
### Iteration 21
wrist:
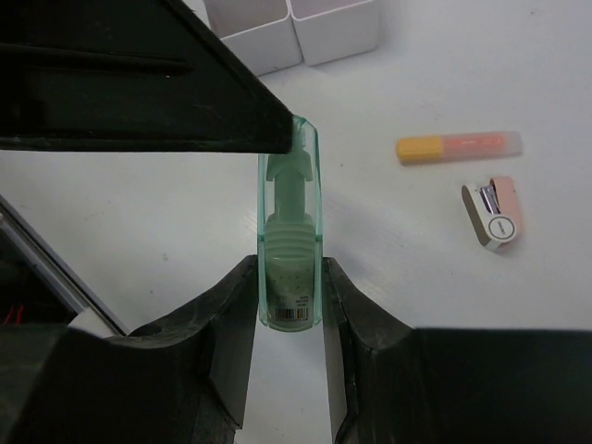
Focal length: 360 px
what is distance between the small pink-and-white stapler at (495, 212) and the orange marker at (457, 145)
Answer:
Around 0.078 metres.
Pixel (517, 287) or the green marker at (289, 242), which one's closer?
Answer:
The green marker at (289, 242).
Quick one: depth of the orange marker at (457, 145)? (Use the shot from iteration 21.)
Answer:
Around 0.358 metres.

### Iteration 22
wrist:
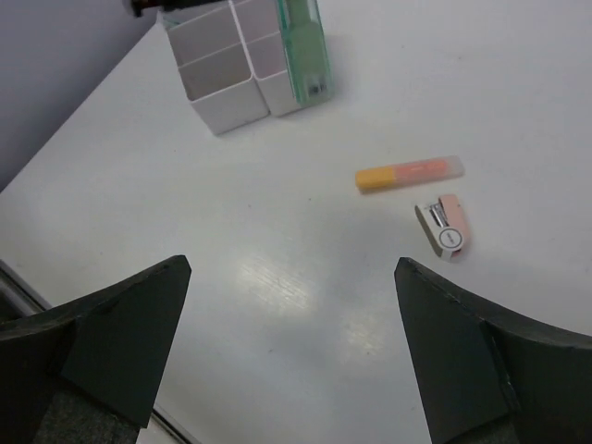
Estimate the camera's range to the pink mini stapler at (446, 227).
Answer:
Around 0.361 metres.
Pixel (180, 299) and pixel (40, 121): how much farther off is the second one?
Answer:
Around 0.503 metres.
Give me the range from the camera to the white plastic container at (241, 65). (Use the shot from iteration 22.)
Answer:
Around 0.489 metres.
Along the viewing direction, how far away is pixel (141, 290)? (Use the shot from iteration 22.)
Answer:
Around 0.109 metres.
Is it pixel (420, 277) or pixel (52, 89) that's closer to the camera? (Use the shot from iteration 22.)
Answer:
Pixel (420, 277).
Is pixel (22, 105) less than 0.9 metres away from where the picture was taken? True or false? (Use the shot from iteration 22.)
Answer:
True.
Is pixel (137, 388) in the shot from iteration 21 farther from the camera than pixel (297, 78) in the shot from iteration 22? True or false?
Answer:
False.
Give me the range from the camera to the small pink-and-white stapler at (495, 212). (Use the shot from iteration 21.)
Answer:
Around 0.320 metres.
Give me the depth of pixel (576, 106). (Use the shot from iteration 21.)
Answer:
Around 0.359 metres.
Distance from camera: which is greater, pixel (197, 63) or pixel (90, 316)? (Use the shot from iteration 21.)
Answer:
Pixel (90, 316).
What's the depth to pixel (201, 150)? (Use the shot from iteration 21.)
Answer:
Around 0.107 metres.
